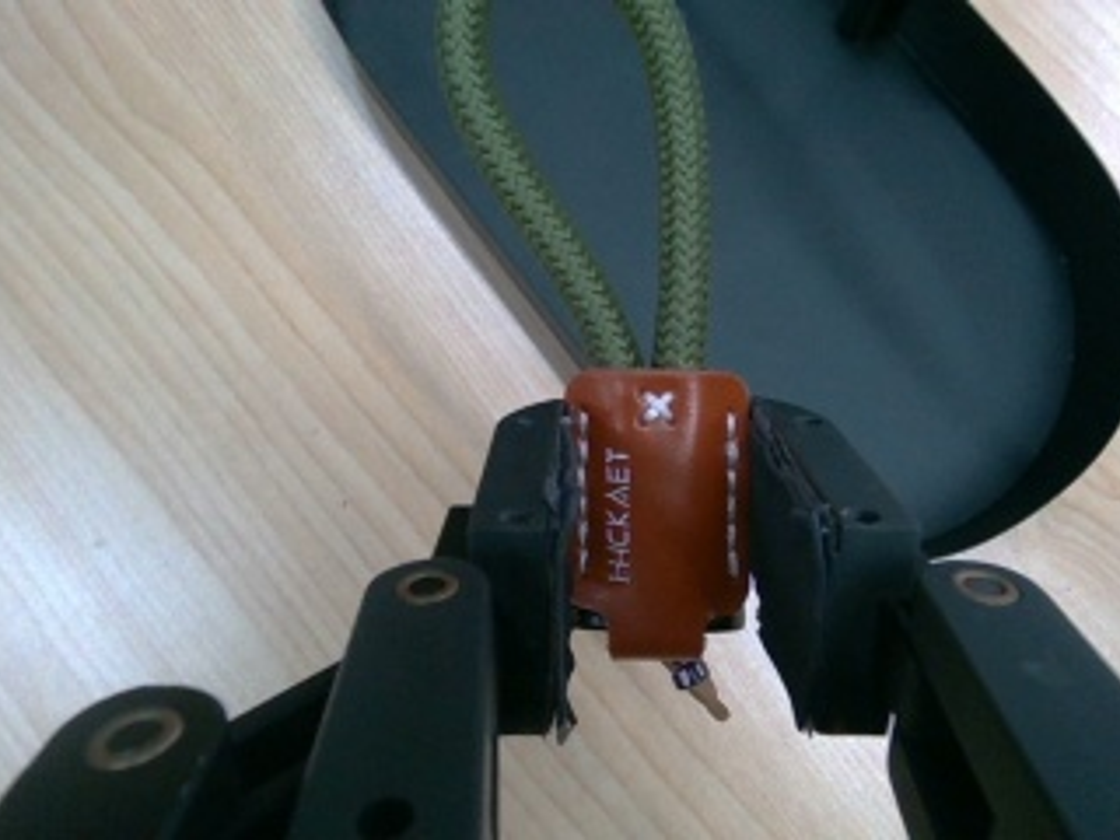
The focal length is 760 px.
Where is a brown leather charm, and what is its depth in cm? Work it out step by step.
Location: (659, 547)
Endpoints: (658, 372), (658, 656)
Span in the image = 656 - 372 = 284 px
Real span ~ 3.5 cm
Distance = focal length * real span / span in the image = 760 * 3.5 / 284 = 9.4 cm
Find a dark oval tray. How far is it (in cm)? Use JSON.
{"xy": [932, 285], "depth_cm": 24.0}
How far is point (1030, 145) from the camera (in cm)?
23.0
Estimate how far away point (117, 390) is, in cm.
23.3
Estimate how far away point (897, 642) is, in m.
0.073
